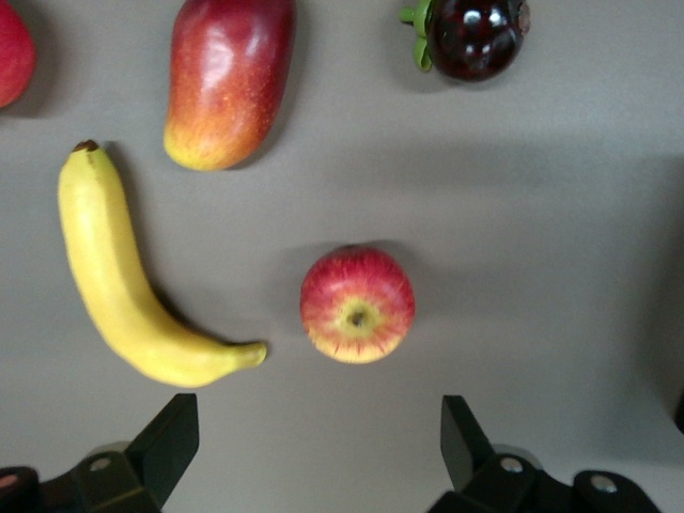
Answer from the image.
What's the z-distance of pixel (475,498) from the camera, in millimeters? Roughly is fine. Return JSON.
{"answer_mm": 87}
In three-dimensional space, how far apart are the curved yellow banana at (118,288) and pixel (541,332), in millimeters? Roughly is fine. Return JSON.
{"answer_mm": 312}
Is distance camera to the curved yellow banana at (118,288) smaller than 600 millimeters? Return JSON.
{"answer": true}
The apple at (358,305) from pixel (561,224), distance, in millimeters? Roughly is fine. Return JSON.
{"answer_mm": 166}
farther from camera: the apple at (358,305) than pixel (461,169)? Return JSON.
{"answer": false}
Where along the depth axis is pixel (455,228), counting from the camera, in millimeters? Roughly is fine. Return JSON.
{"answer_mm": 301}
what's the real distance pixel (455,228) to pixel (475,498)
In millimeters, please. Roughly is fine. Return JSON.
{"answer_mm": 233}
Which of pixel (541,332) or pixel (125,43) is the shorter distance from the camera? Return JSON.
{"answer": "pixel (125,43)"}
